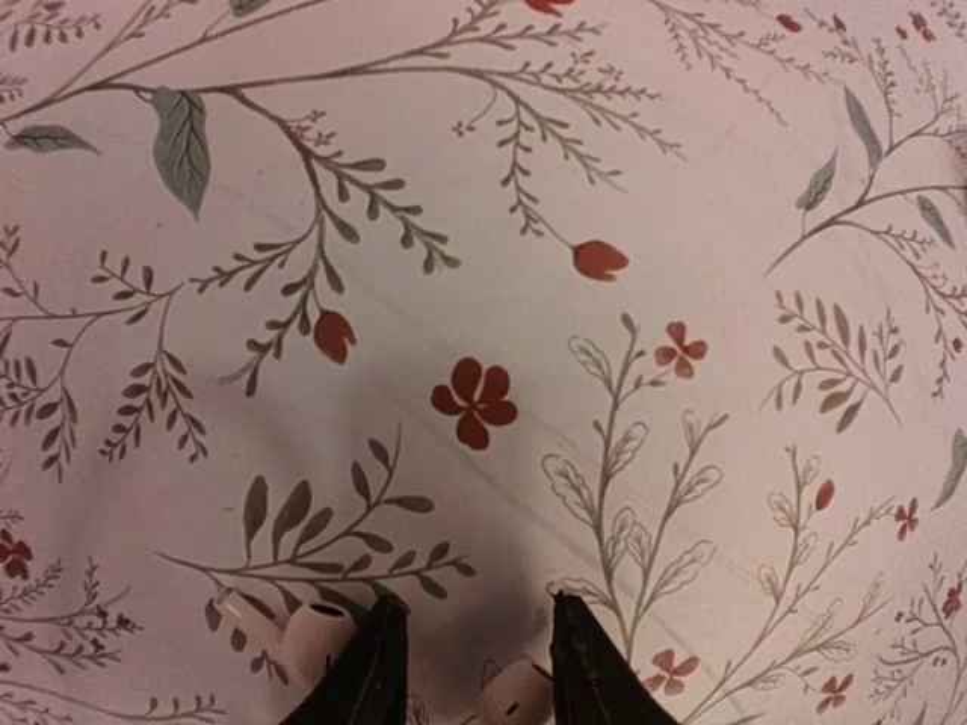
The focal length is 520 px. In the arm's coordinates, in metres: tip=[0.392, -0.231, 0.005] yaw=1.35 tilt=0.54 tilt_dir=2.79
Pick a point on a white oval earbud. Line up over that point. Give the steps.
White oval earbud: at (519, 695)
Spot straight below the gripper: (479, 608)
Gap right in the picture ≈ 0.008 m
Gap up in the picture ≈ -0.022 m
Picture right, in the arm's axes = (cos(yaw), sin(yaw)) = (cos(1.35), sin(1.35)) = (0.219, 0.976)
Picture up, in the arm's axes = (-sin(yaw), cos(yaw)) = (-0.976, 0.219)
Move = gap right × picture right + gap up × picture up = 0.008 × (0.219, 0.976) + (-0.022) × (-0.976, 0.219) = (0.023, 0.003) m
Goal = tip + move = (0.392, -0.231) + (0.023, 0.003) = (0.415, -0.228) m
Distance to move = √(0.023² + 0.003²) = 0.023 m
Lined up before moving (within 0.02 m)? 0.023 ≥ 0.02, so no
